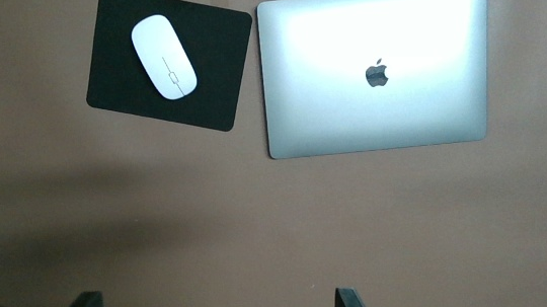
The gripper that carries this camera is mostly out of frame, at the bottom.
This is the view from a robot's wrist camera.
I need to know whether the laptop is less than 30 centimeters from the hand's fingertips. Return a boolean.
False
